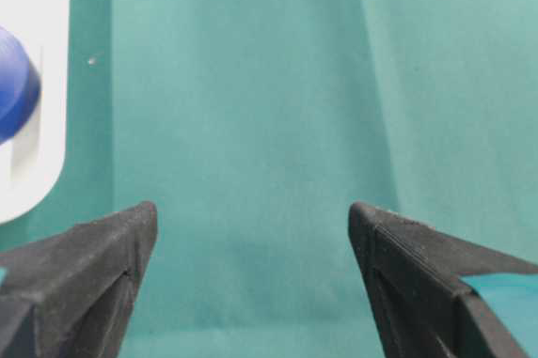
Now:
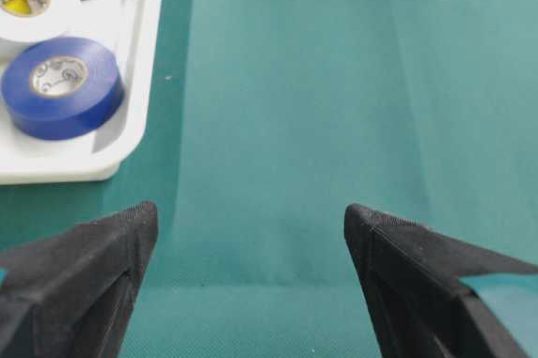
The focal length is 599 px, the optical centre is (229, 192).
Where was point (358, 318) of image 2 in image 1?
out of view
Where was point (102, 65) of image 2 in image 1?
[8, 58]
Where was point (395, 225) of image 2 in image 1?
on the gripper
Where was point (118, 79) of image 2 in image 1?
[29, 72]
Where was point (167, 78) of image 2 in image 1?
[90, 62]
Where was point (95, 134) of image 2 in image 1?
[11, 146]
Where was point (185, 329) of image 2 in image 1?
out of view
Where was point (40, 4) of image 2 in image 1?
out of view
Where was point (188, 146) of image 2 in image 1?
[121, 153]
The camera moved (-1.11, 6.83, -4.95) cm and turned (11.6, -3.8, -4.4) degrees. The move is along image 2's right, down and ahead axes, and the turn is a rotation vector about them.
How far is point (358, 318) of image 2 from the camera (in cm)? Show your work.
Match in image 1: out of view, so can't triangulate
Depth by eye ≈ 29.0 cm
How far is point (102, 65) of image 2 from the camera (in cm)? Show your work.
Match in image 1: (8, 58)
Lens distortion: small
With the camera's turn undone = (8, 58) rotated by (-11.6, 3.8, 4.4) degrees = (63, 169)
Shift in y = 169 - 65 = 104 px
Pixels from centre = 169 - 192 = -23 px
Depth = (focal length × move down - pixels from centre × move ahead) / shift = (599 × 6.83 - (-23) × (-4.95)) / 104 = (4091.17 - 113.85) / 104 = 3977.32 / 104 = 38.2 cm
